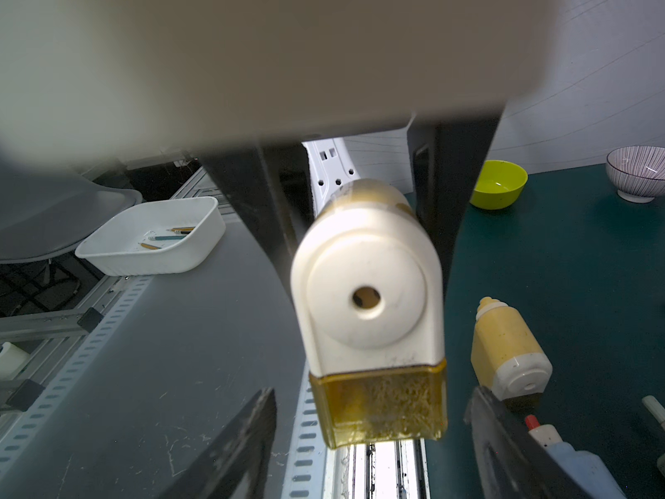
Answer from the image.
Are the camera and the surface at (632, 153) separated by more than 800 millimeters? (yes/no) Answer: no
Order the surface at (43, 426) and the surface at (332, 399) by distance to the camera: which is closest? Tell me briefly. Answer: The surface at (332, 399), it seems.
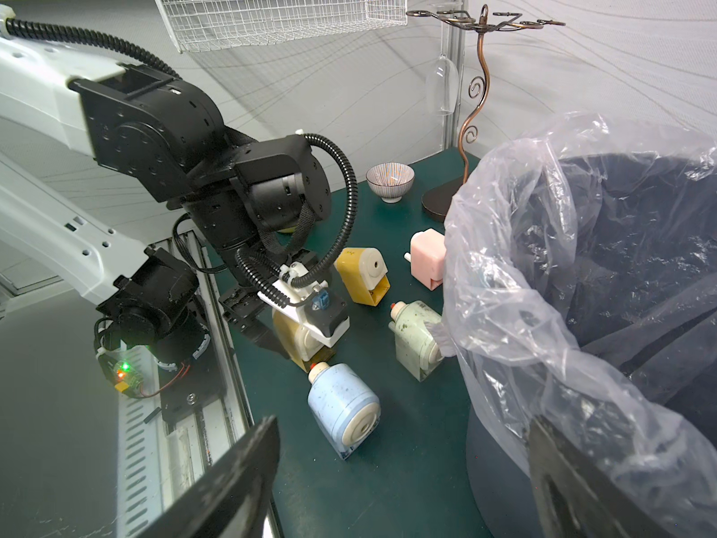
Are the camera and the surface at (305, 262) separated by more than 410 millimeters? (yes/no) Answer: no
Order the surface at (605, 141) and the surface at (463, 238) by distance to the camera: which is closest? Tell me briefly. Answer: The surface at (463, 238), it seems.
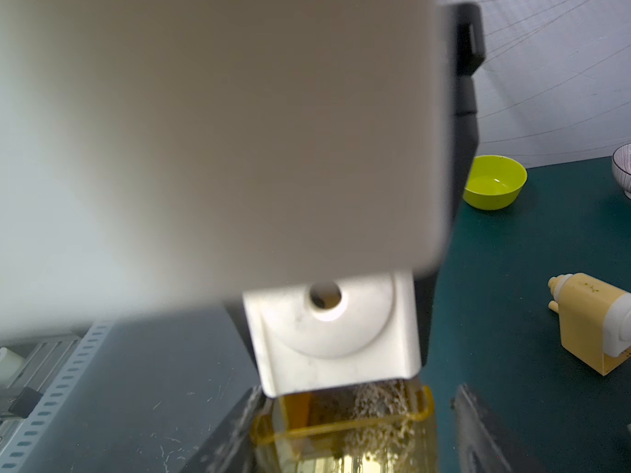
Are the camera and the surface at (509, 98) separated by more than 1000 millimeters? (yes/no) Answer: no
Order the surface at (485, 302) and the surface at (489, 237) by distance to the camera: which is closest? Tell me briefly. Answer: The surface at (485, 302), it seems.
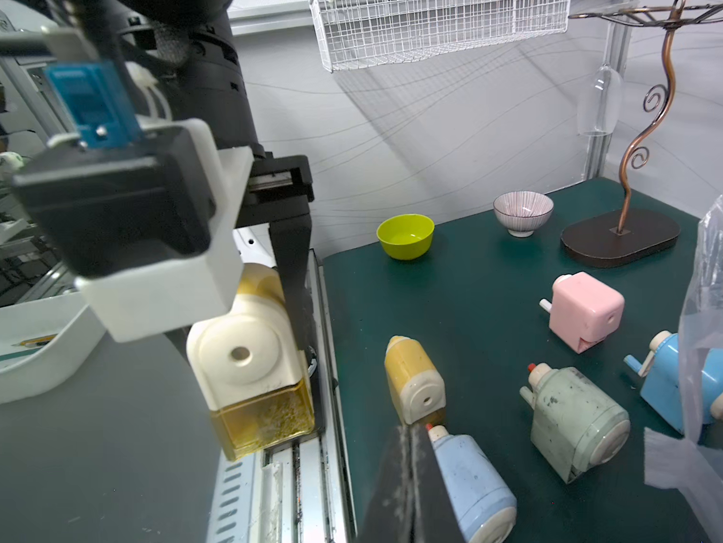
Are the camera and the surface at (555, 296) separated by more than 500 millimeters? (yes/no) Answer: no
Order the surface at (113, 138) and the surface at (566, 454) by distance to the camera: which is closest? Tell me briefly. Answer: The surface at (113, 138), it seems.
